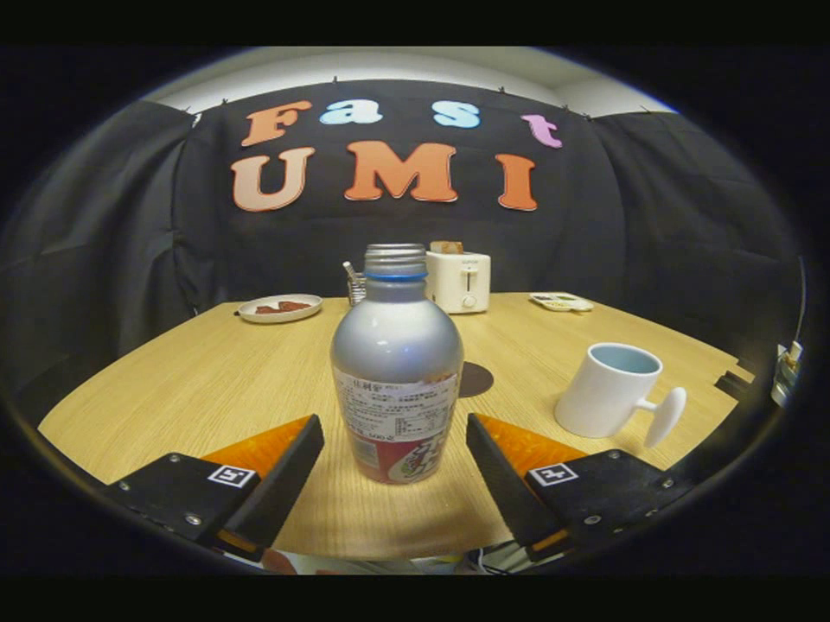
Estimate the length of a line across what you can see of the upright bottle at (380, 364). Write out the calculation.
Actual size: about 6.3 cm
Edges: (333, 364), (462, 364)
Size in the image = 462 - 333 = 129 px
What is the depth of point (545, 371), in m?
0.309
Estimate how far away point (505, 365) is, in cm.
33.1
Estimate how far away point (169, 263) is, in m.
0.725
